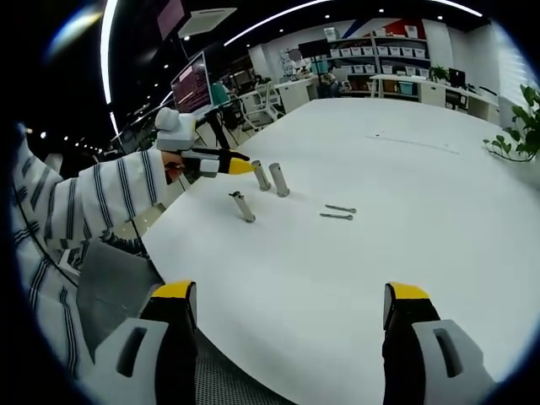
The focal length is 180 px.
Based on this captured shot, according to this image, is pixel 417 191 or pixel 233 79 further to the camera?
pixel 233 79

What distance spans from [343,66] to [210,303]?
5554mm

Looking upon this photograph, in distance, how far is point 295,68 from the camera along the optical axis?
3.457 metres

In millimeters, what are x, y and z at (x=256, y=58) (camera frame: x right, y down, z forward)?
(-829, -4895, 4370)

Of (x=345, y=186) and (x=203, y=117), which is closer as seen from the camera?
(x=345, y=186)

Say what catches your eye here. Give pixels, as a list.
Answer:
- striped sleeve [94, 203]

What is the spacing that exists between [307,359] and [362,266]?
0.131m

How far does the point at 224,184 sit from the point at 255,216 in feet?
0.593

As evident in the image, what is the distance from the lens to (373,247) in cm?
21.2

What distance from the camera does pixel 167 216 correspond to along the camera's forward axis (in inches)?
17.18

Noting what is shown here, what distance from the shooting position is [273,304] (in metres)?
0.197

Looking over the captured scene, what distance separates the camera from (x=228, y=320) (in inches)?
7.57

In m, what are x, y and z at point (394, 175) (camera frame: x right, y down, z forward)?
(0.222, -0.060, 0.297)

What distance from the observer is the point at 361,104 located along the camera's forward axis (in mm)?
721

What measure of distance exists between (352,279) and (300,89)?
11.986 feet

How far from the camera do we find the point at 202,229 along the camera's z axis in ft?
1.133

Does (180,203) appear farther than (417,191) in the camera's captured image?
Yes

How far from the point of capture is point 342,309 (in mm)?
169
